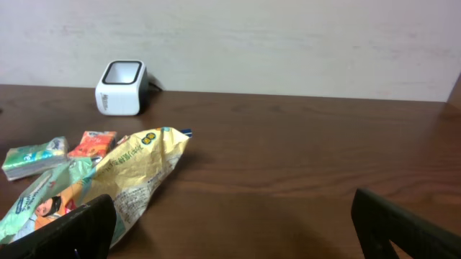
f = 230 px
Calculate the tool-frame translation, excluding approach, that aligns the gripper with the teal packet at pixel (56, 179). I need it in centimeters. Move the gripper 20.4 centimetres left and 9.7 centimetres down.
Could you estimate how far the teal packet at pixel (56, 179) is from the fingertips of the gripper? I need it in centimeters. Something like 27.2 centimetres.
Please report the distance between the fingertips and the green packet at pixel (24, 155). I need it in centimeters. 36.8 centimetres.
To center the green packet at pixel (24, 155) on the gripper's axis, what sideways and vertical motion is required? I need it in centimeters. It's 28.8 centimetres left and 9.9 centimetres down.
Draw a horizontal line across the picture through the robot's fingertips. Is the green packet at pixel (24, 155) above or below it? In the picture, the green packet at pixel (24, 155) is above the robot's fingertips.
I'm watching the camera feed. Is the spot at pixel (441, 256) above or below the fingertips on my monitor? In the image, the spot at pixel (441, 256) is below the fingertips.
